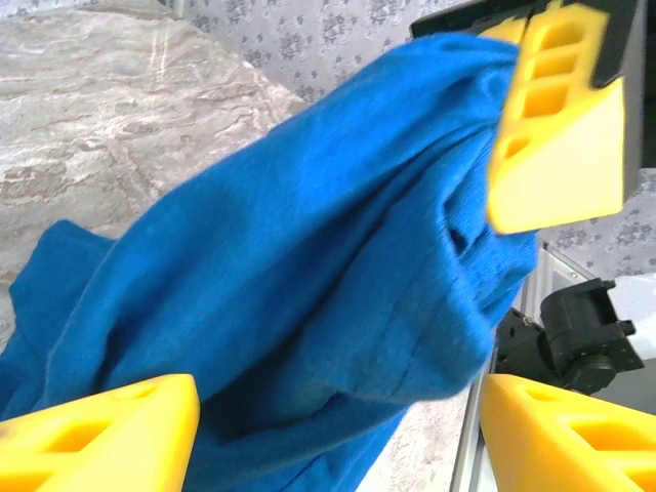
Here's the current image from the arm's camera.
Report the depth value at pixel (579, 33).
Answer:
approx. 10.3 centimeters
Which of these two is further from the camera: pixel (52, 113), the hanging cloth seen at (308, 255)?
Answer:
pixel (52, 113)
Find the distance between pixel (524, 362) and the camera.
Answer:
approx. 43.0 centimeters
Measure how far pixel (10, 302) and the hanging cloth seen at (308, 255) are from each other.
Answer:
approx. 32.3 centimeters
In this image, is pixel (598, 306) over 20 centimeters away from the camera?
Answer:
yes
how far is pixel (524, 362) from pixel (52, 113) in real life
Answer:
approx. 57.7 centimeters
the depth at pixel (599, 352)?
Answer:
approx. 35.4 centimeters
